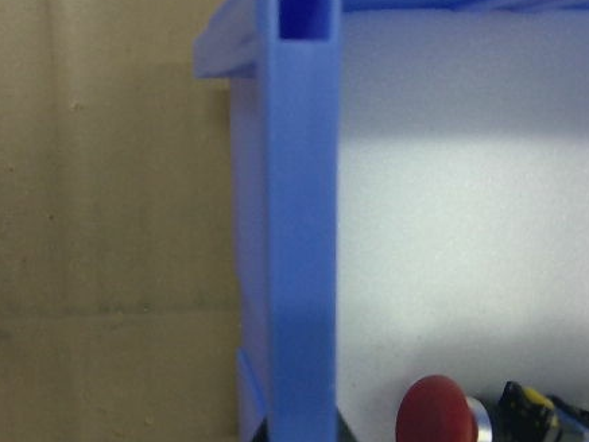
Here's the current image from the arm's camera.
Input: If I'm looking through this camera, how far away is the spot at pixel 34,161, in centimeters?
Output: 25.0
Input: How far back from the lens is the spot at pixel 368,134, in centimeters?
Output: 25.4
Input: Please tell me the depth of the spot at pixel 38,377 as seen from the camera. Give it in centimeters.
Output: 26.4
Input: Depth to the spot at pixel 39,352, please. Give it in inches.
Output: 10.3
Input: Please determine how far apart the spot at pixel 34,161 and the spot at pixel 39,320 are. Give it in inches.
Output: 2.7
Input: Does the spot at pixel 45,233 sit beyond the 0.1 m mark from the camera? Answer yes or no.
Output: yes
